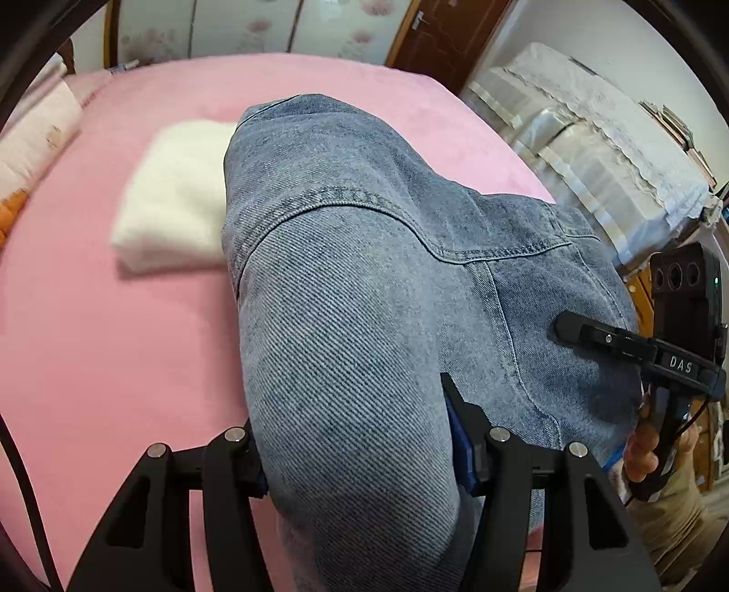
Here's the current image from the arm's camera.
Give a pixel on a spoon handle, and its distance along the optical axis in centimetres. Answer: There isn't a spoon handle in this view.
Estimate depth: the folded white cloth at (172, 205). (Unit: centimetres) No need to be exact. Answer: Around 28 cm.
